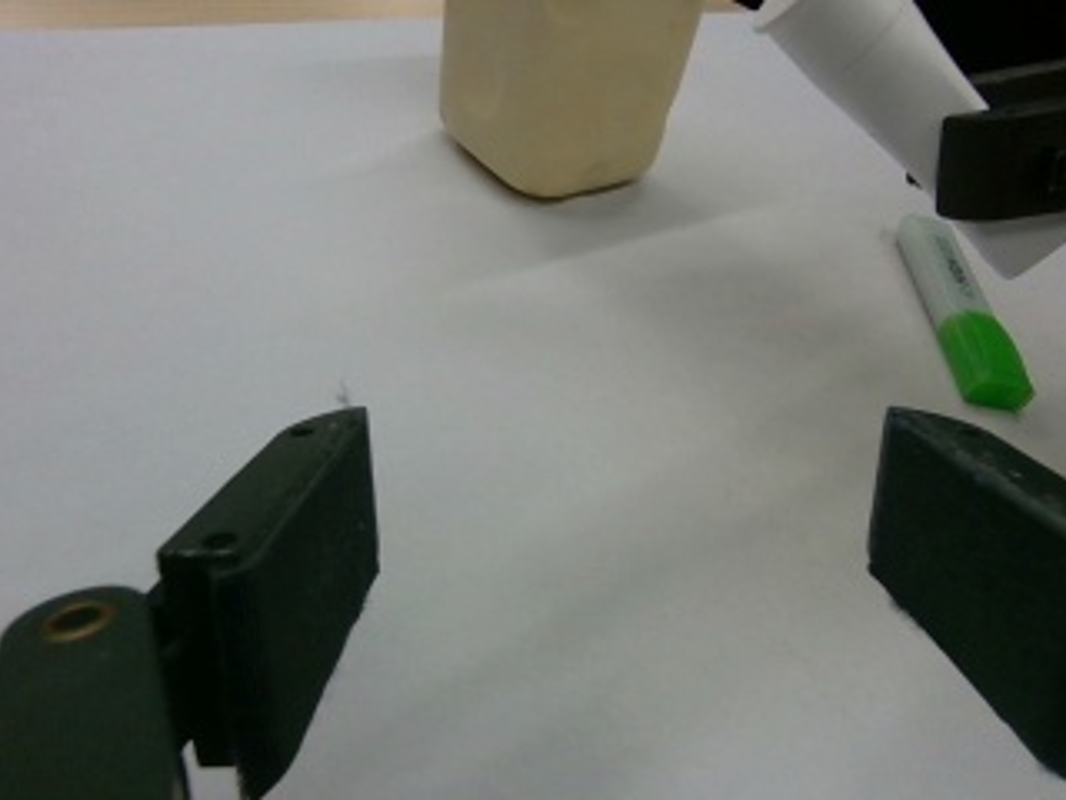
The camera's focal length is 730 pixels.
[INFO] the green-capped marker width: 0.9 inches
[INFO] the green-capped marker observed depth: 10.8 inches
